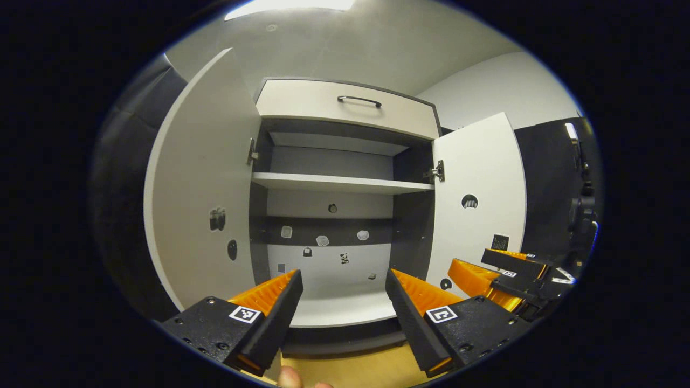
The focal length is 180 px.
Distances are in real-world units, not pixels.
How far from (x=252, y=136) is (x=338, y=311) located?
619 mm

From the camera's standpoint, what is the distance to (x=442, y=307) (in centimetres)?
6.4

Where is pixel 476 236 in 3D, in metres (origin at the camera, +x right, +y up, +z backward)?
(0.289, -0.101, -0.287)

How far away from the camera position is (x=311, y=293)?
548 mm

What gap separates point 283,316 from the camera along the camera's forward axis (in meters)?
0.081

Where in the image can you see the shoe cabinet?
[345,186]

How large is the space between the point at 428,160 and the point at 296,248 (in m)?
0.550

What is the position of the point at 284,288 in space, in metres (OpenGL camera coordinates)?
(-0.046, -0.079, -0.107)

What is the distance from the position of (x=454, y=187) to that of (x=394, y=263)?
404 mm

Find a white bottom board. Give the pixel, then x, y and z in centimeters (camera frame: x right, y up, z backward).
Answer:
(345,307), at (0.2, -42.6, -46.5)

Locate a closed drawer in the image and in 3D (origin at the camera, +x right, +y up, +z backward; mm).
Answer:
(347, 108), at (8, 244, -374)

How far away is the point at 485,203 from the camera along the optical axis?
0.277 metres

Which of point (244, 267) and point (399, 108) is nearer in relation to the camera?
point (244, 267)

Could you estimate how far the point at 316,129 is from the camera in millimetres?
417

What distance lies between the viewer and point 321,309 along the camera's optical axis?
0.450 m

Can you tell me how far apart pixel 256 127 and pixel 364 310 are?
2.180ft

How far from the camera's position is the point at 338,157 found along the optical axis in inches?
24.74

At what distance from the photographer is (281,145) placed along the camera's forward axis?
0.561m

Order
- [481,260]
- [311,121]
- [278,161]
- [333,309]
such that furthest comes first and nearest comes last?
[278,161] → [333,309] → [311,121] → [481,260]

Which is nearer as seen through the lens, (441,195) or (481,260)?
(481,260)
